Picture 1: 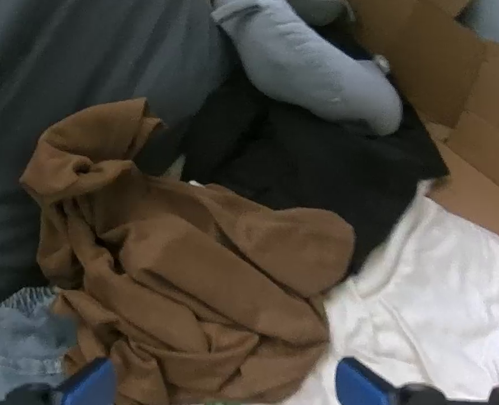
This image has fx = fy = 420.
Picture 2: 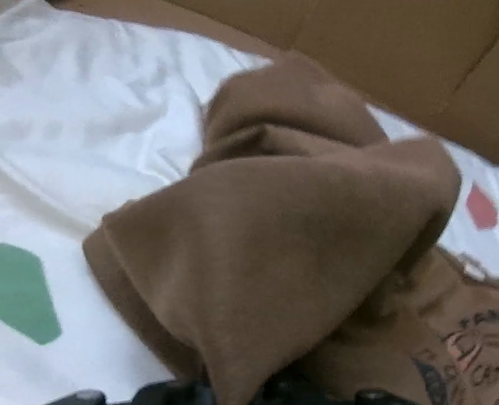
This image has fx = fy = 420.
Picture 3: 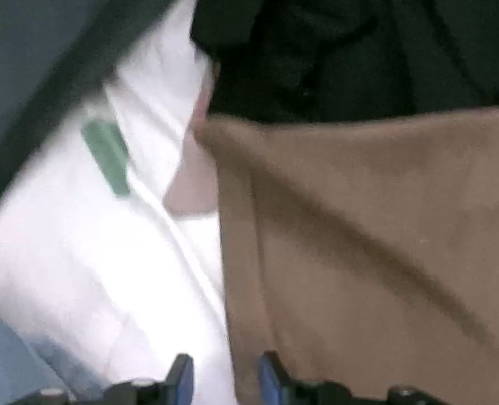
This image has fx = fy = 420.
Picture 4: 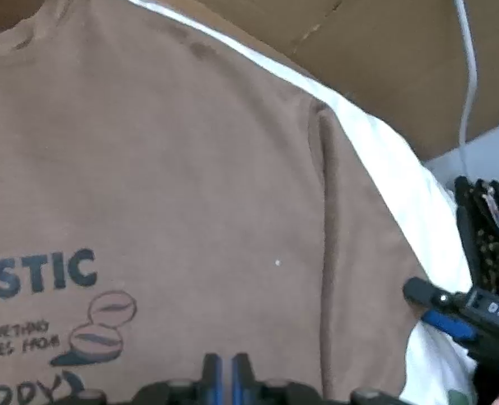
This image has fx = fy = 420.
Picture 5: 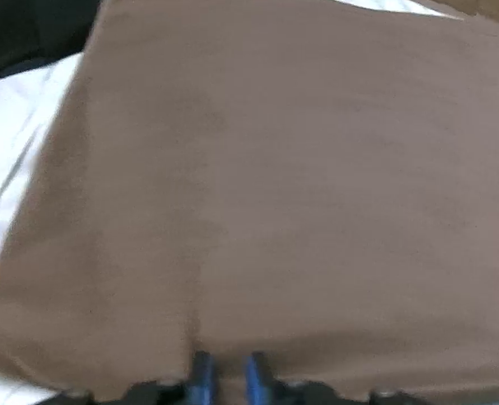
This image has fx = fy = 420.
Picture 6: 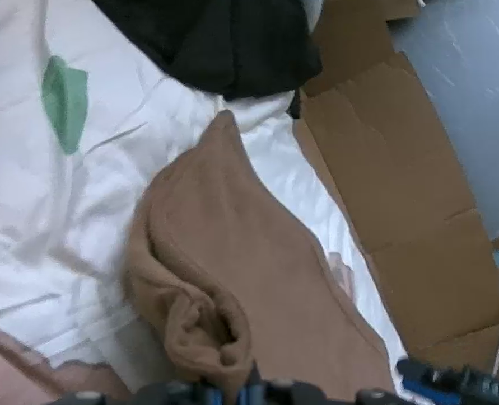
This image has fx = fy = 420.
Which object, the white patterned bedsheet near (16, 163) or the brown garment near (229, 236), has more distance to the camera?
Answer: The brown garment
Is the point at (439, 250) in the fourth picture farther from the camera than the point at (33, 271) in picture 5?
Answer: Yes
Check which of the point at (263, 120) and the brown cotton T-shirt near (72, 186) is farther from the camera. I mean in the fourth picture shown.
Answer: The point at (263, 120)
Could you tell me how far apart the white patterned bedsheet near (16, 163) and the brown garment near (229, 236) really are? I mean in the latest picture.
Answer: 17.4 centimeters
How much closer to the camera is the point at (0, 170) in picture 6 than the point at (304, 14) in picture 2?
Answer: 24.9 centimeters
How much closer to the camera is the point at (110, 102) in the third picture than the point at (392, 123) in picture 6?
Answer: 44.4 centimeters
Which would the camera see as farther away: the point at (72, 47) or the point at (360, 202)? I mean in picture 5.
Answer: The point at (72, 47)
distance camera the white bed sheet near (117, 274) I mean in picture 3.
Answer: 19.0 centimeters
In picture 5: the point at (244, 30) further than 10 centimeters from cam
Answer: Yes
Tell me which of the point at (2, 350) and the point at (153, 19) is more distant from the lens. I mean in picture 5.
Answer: The point at (153, 19)
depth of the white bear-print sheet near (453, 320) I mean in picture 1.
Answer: 42.6 centimeters
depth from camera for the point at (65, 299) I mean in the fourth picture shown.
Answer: 14.0 centimeters
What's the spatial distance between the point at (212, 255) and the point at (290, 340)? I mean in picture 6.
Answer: 11.1 centimeters
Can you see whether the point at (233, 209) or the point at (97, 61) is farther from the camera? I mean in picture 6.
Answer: The point at (233, 209)
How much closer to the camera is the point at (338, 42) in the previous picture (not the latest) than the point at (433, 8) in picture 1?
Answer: 25.5 centimeters
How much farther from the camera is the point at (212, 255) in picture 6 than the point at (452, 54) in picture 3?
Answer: 10.3 centimeters
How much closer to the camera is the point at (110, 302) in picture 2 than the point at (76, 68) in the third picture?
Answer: 2.7 centimeters
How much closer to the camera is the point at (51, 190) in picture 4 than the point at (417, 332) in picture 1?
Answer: 25.6 centimeters
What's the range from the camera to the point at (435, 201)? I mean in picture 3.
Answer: 18.0 centimeters
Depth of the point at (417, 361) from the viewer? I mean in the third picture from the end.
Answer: 29.5 centimeters
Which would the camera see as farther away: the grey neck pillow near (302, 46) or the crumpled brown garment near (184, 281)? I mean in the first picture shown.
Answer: The grey neck pillow
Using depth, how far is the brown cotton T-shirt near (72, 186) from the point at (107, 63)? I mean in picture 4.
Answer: 8.3 centimeters
